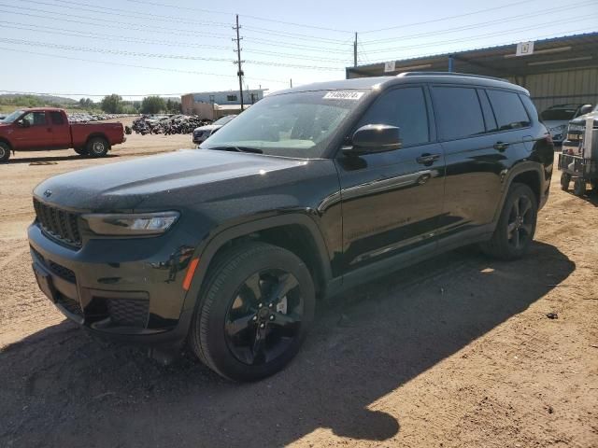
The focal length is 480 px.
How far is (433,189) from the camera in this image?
12.9 ft

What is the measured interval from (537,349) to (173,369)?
8.05 ft

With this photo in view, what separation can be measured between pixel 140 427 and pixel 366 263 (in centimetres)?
182

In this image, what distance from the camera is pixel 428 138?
3980 mm

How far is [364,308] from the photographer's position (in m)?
4.06

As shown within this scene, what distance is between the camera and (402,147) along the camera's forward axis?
3.75 metres

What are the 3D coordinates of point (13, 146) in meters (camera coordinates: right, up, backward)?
(-10.48, 2.86, -17.80)

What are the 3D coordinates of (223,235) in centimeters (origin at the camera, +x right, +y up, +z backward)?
(-42, -6, -268)

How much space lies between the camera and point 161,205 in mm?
2527

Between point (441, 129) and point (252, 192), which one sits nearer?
point (252, 192)

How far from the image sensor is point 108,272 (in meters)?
2.47

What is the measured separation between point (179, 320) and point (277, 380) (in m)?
0.80

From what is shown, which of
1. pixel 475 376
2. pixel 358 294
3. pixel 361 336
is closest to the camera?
pixel 475 376

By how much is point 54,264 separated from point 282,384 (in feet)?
5.00

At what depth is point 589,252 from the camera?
17.8 feet

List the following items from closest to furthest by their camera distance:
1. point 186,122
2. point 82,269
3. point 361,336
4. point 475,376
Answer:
point 82,269 → point 475,376 → point 361,336 → point 186,122

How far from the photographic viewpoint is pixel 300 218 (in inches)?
118

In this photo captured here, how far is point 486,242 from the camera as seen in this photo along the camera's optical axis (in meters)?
5.05

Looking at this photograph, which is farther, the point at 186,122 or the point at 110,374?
the point at 186,122

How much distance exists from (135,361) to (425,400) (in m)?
1.86

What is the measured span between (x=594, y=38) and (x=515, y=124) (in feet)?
67.1

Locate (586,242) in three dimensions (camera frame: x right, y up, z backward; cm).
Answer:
(345, -22, -583)
